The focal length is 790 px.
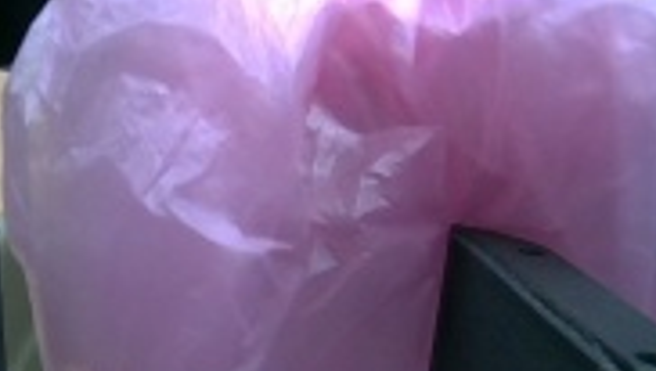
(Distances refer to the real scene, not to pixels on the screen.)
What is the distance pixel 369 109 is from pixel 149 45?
27 millimetres

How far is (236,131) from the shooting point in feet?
0.295

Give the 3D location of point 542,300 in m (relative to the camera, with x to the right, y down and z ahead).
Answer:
(0.022, 0.012, 0.088)

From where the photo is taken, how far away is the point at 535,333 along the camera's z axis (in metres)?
0.087

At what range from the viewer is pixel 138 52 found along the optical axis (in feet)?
0.305

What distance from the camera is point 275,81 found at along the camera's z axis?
91 millimetres

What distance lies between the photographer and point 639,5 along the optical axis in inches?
3.94

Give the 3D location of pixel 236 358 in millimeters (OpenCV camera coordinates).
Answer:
(-11, 20, 90)

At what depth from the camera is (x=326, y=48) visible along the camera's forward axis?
0.094m

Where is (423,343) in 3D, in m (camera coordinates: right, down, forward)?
(0.012, 0.021, 0.104)

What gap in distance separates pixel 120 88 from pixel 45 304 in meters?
0.029

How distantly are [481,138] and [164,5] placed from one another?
1.61 inches

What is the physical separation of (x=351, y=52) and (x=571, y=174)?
3.0 cm

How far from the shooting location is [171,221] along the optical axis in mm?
88

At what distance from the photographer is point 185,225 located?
8.7cm

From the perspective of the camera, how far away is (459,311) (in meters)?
0.100

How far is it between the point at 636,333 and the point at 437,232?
26 millimetres

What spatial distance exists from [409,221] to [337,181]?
0.035 ft
